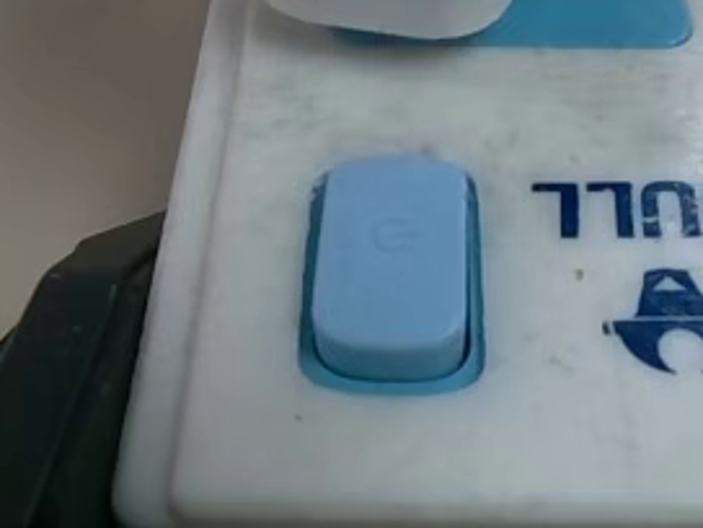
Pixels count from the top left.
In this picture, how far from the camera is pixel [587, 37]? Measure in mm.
89 mm
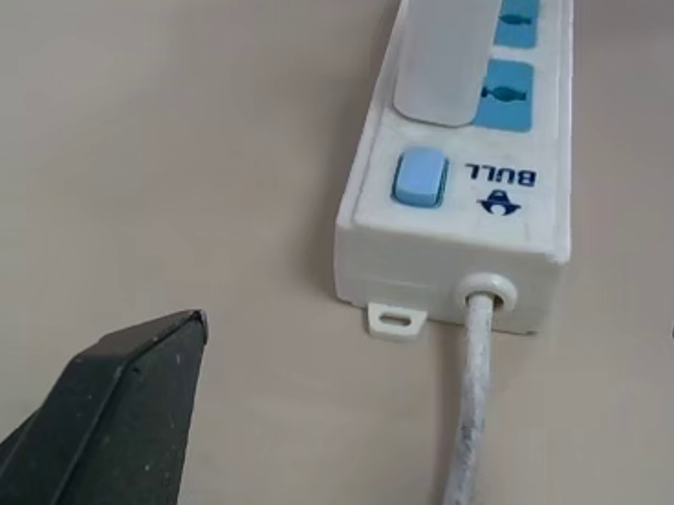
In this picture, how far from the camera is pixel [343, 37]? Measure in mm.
267 mm
